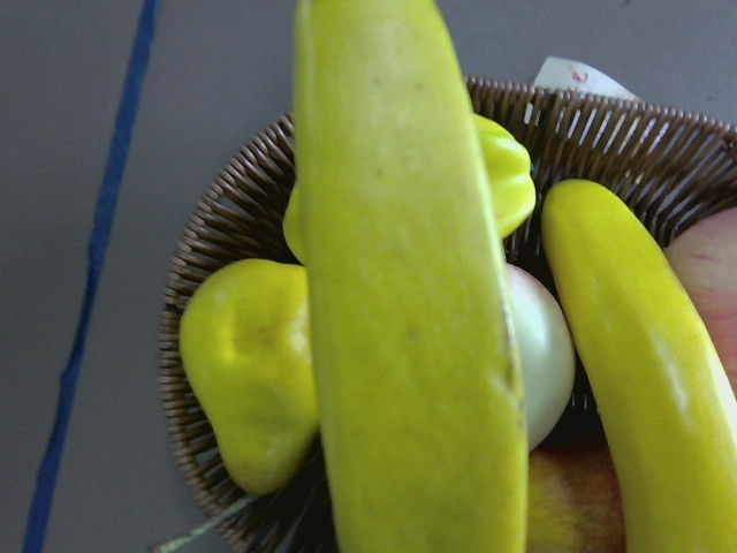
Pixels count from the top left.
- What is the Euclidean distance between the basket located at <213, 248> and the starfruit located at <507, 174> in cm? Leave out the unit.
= 12.7
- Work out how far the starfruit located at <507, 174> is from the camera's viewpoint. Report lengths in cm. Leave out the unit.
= 20.4
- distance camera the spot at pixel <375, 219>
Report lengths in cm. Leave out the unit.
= 9.0
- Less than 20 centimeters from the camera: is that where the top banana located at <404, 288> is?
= yes
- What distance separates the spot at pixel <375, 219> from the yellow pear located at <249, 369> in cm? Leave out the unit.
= 10.8
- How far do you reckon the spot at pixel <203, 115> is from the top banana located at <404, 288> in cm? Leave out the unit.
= 22.5
